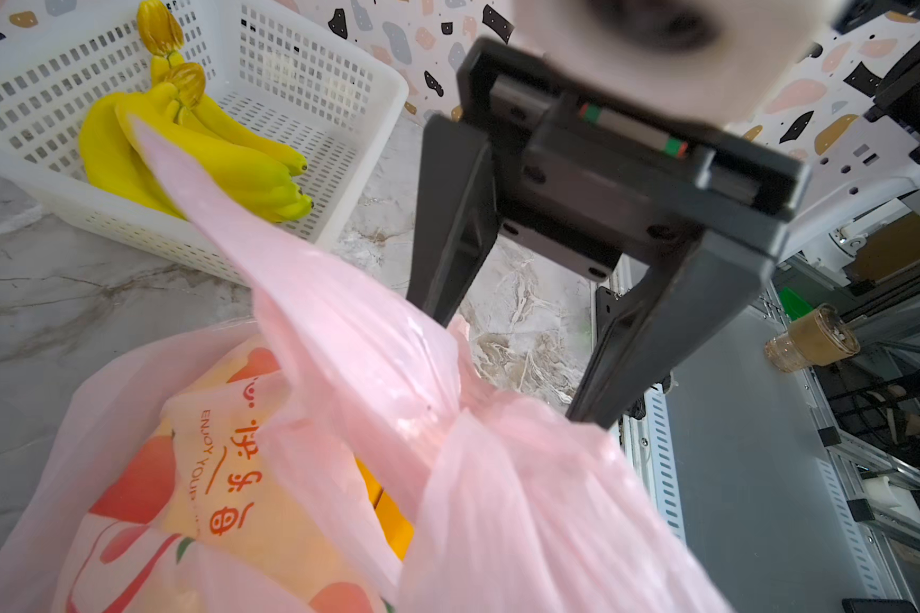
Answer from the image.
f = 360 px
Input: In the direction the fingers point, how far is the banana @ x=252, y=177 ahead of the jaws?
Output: 26.3 cm more.
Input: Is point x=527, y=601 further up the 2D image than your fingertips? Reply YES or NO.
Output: NO.
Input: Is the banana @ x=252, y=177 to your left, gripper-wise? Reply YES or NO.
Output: YES
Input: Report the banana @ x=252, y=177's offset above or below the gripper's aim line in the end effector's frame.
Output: It's 4.3 cm up in the gripper's frame.
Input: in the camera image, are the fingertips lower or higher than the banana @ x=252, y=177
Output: In the camera image, the fingertips appear lower than the banana @ x=252, y=177.
